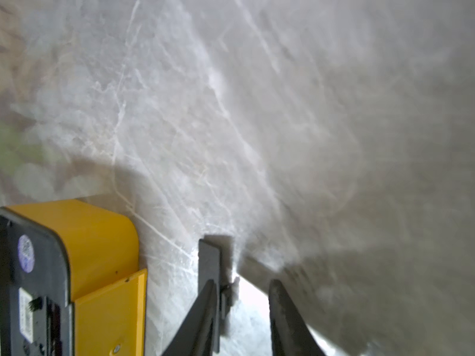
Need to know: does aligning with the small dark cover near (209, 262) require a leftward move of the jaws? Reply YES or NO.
YES

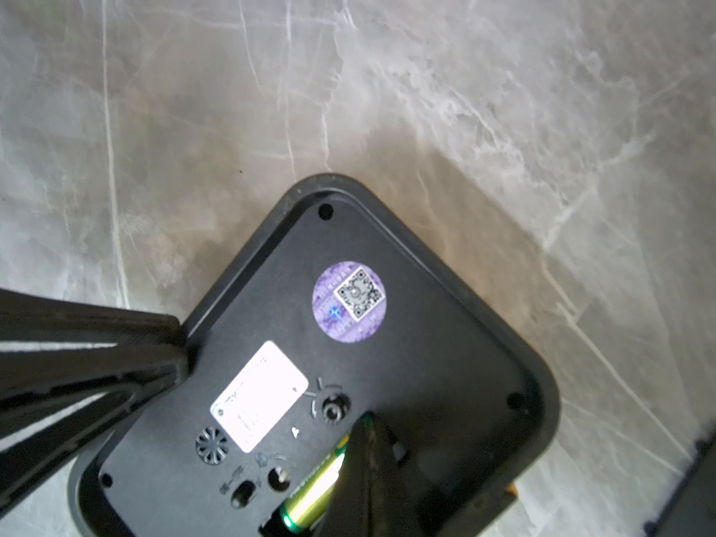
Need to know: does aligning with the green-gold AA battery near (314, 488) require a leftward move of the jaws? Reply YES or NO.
YES

